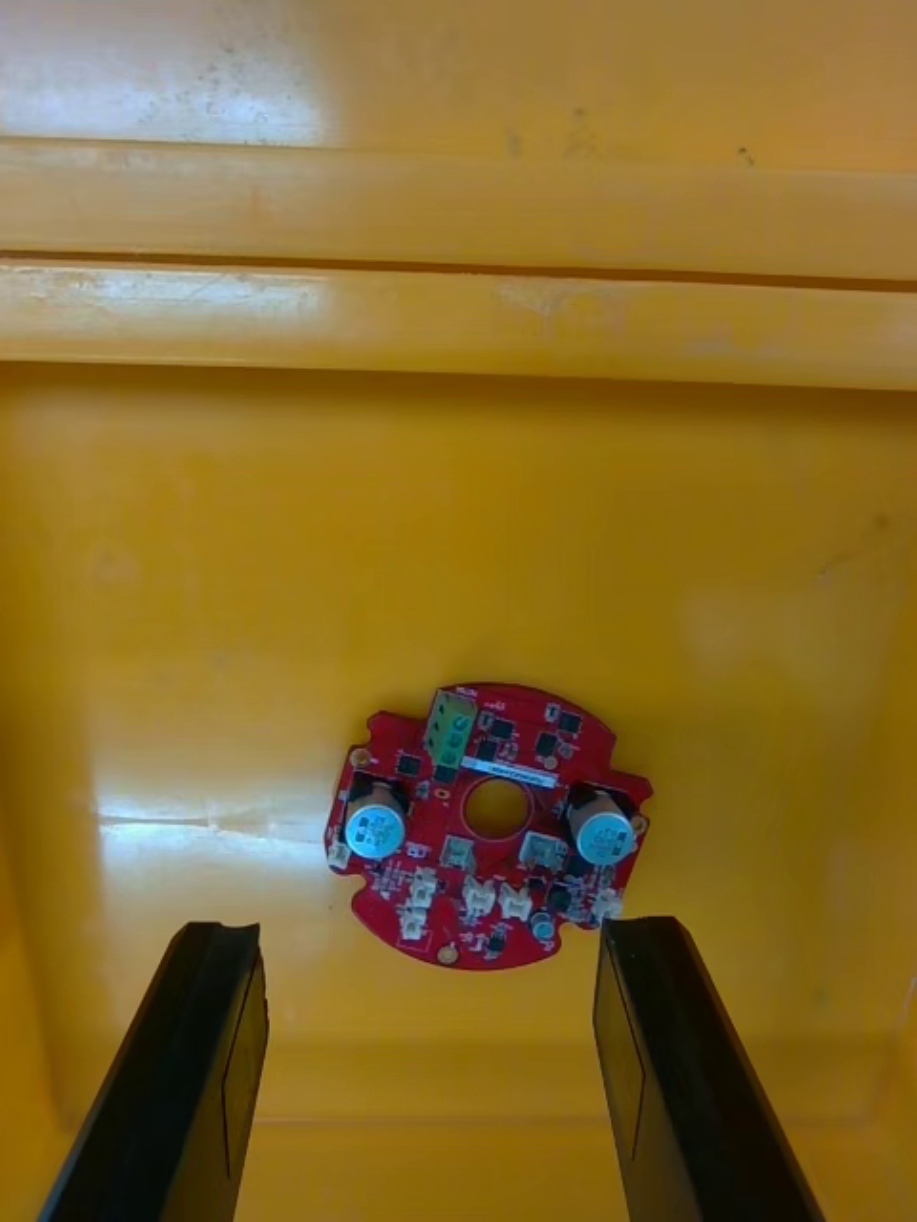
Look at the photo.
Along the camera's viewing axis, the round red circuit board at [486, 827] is 9 in out.
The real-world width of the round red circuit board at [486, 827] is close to 4 in.
